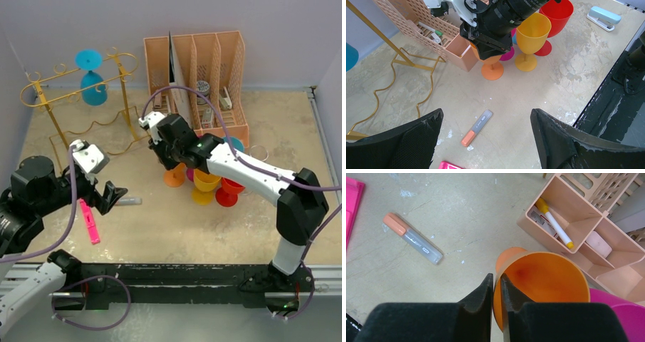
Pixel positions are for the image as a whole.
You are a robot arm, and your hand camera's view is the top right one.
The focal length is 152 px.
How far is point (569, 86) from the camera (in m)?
0.470
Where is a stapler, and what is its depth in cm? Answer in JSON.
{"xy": [603, 17], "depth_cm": 52.5}
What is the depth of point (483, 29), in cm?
24.6
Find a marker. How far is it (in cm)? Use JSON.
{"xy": [478, 126], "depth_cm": 42.4}
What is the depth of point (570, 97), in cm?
45.6
